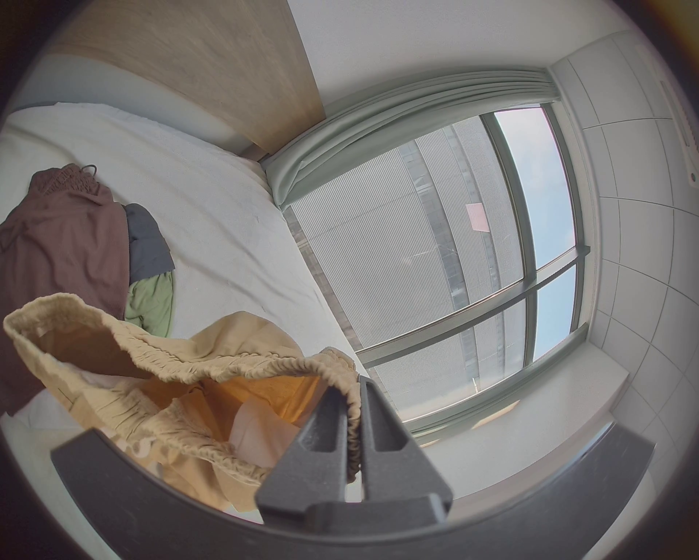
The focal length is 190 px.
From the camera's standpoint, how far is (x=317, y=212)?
120.4cm

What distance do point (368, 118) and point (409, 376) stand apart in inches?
74.64

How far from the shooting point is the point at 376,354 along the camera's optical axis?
146.3cm

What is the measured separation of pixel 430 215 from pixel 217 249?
1247 mm

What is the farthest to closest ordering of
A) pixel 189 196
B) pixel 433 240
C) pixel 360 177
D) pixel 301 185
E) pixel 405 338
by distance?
pixel 405 338, pixel 433 240, pixel 360 177, pixel 301 185, pixel 189 196

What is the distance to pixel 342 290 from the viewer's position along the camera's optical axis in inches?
54.26

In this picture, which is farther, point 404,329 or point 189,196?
point 404,329

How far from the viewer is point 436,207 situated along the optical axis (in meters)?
1.190

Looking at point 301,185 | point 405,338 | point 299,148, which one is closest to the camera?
point 299,148

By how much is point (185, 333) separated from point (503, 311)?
1.969 metres

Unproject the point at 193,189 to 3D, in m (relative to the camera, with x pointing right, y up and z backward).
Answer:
(-0.449, 0.264, -0.418)

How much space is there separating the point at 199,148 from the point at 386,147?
905 mm

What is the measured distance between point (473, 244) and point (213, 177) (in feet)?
5.252

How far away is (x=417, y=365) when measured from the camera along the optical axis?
1.471 m

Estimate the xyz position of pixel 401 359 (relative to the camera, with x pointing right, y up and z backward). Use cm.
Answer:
(42.8, -64.2, -144.5)

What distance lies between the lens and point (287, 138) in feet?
2.861

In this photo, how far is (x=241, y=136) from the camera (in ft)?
2.357

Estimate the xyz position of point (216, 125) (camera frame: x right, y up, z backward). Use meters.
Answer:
(-0.537, 0.629, -0.529)

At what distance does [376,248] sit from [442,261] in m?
0.509

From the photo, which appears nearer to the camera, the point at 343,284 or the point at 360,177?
the point at 360,177

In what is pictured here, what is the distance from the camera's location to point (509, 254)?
1279mm

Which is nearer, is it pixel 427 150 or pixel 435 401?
pixel 427 150

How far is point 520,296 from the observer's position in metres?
1.220
